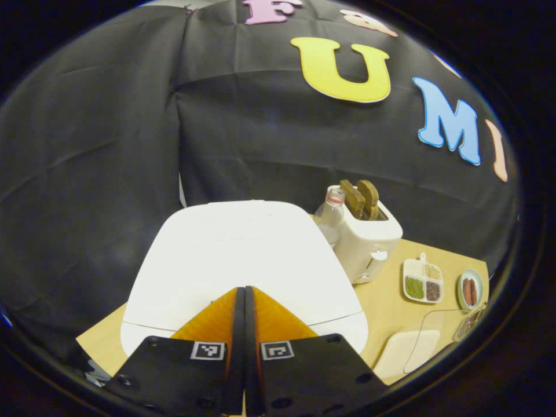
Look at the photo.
From this vantage point, how far off is the spot at (319,165)? Roughly is fine.
0.66 metres from the camera.
Which has the larger distance to the camera, the spot at (126,161) or the spot at (172,97)?
That would be the spot at (172,97).
Camera-to-spot at (142,221) range? Roughly is fine.
It's 0.64 metres away.
distance camera the spot at (101,237)
Roughly is fine.
Depth: 0.46 metres.
i need the depth for the spot at (255,113)
Roughly is fine.
0.61 metres.
